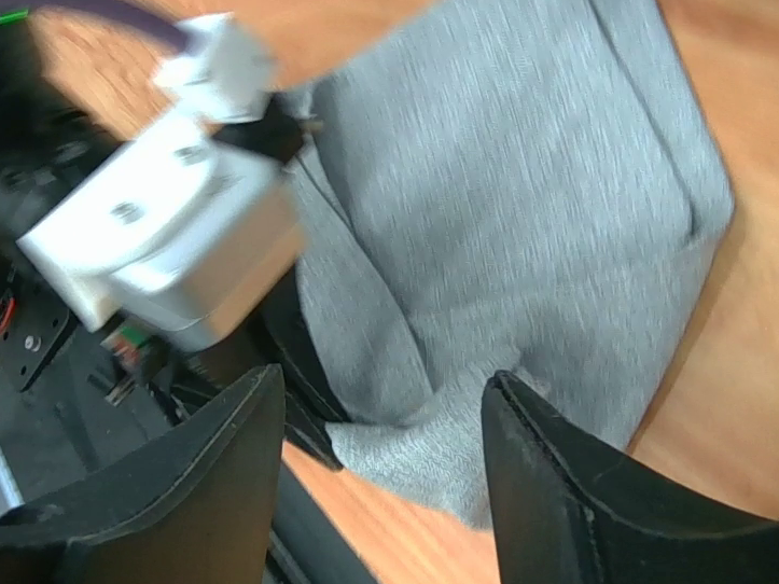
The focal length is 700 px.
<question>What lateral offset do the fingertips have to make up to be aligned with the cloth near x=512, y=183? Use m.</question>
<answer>0.057 to the right</answer>
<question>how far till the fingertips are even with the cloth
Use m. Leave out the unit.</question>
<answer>0.154</answer>
